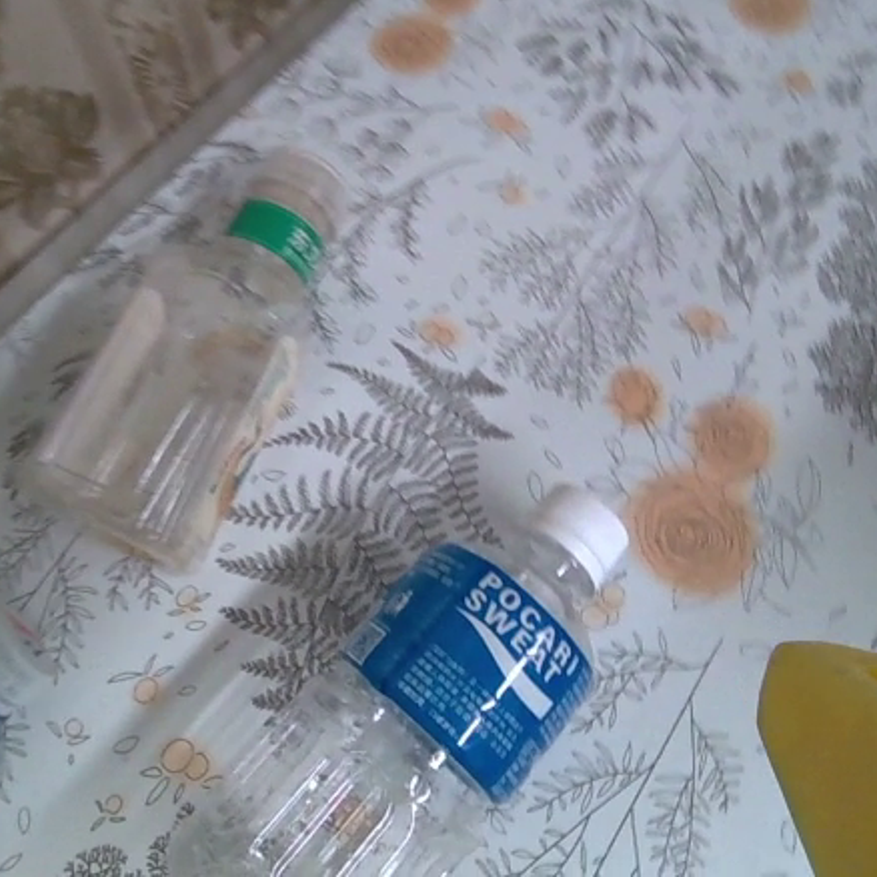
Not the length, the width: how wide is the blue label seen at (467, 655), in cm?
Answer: That'd be about 5.9 centimetres.
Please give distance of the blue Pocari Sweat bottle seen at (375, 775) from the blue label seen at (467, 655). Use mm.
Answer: It's about 76 millimetres.
